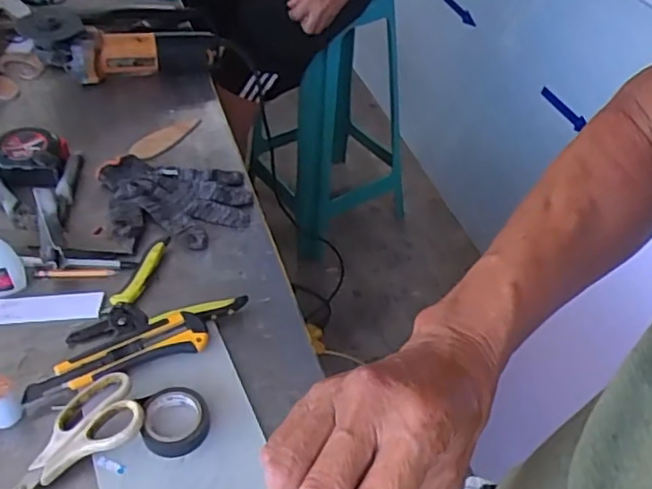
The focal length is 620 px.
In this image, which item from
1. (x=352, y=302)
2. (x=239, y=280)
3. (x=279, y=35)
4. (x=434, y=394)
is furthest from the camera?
(x=352, y=302)

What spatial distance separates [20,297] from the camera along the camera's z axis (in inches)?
25.17

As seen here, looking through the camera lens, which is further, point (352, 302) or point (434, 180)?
point (434, 180)

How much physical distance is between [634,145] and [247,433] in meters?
0.378

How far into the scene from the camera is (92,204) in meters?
0.755

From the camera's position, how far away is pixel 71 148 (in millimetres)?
835

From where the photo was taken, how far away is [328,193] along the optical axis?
186.6 centimetres

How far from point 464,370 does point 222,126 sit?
651mm

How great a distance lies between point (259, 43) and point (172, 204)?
1.795ft

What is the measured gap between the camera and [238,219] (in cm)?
74.7

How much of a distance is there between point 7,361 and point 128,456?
167 millimetres

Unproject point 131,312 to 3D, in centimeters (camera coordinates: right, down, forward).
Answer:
(-19.6, 6.9, 62.5)

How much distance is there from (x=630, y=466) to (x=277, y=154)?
168.2 centimetres

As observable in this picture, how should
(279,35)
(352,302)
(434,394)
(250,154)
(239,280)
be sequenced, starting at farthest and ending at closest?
(250,154)
(352,302)
(279,35)
(239,280)
(434,394)

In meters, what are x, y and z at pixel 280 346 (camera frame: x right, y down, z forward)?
(-0.045, 0.101, 0.611)

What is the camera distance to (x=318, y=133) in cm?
192.2

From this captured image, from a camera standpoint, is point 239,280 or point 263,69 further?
point 263,69

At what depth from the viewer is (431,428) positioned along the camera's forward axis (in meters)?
0.253

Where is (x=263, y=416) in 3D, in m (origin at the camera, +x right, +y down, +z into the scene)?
(-0.056, 0.155, 0.560)

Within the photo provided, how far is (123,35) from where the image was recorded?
36.80 inches

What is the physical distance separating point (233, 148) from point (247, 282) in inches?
9.64

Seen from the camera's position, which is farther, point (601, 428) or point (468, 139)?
point (468, 139)

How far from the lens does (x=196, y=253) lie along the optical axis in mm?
703
